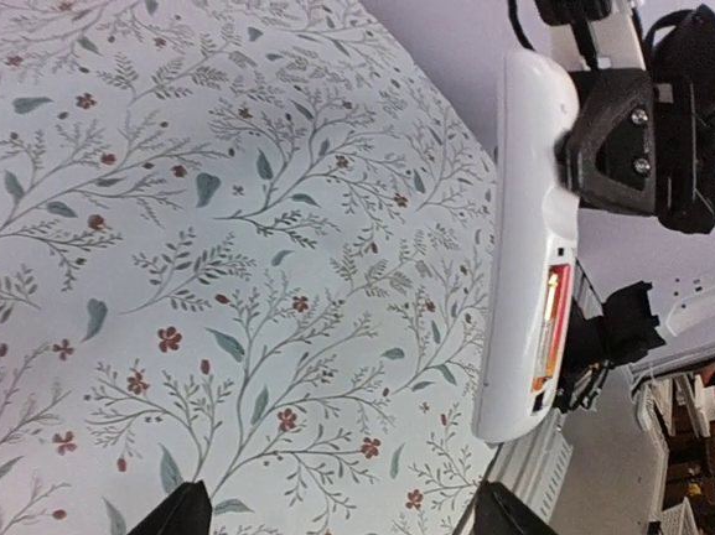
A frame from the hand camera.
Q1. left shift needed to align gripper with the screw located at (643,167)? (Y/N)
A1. N

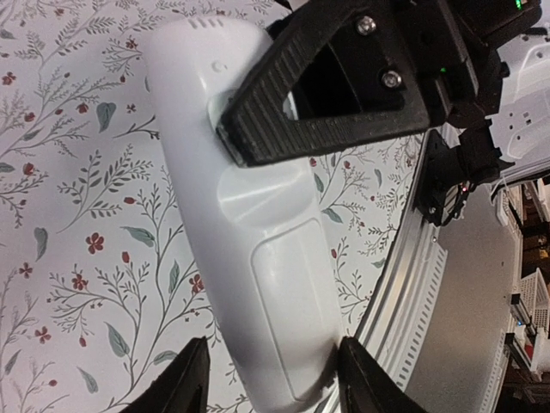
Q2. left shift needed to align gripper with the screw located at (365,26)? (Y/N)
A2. N

